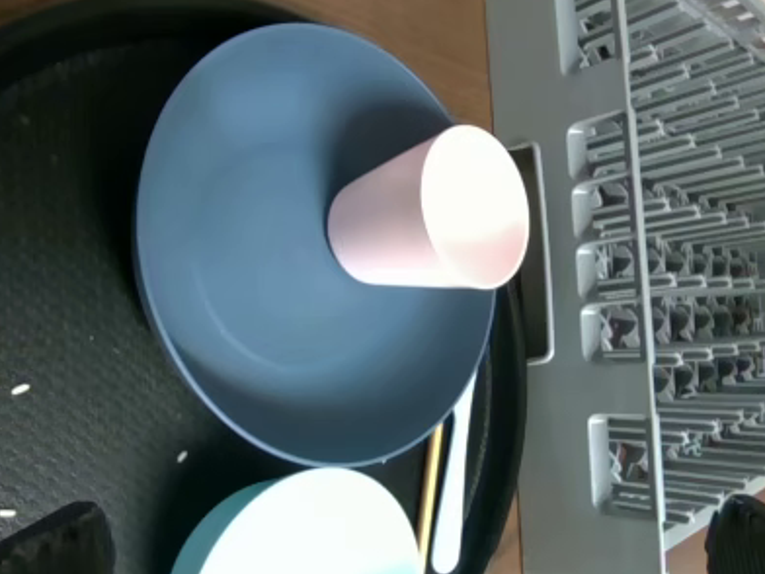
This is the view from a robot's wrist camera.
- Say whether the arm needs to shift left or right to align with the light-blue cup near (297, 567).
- left
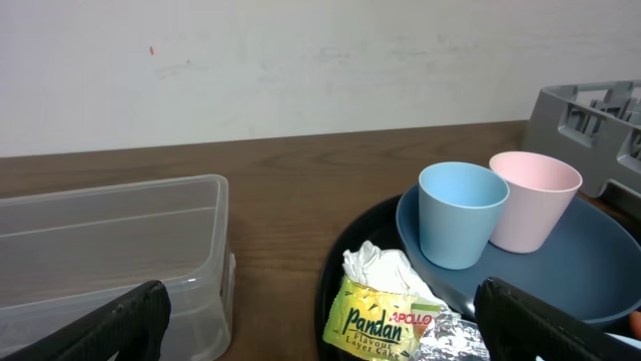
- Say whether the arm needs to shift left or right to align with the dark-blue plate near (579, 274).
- right
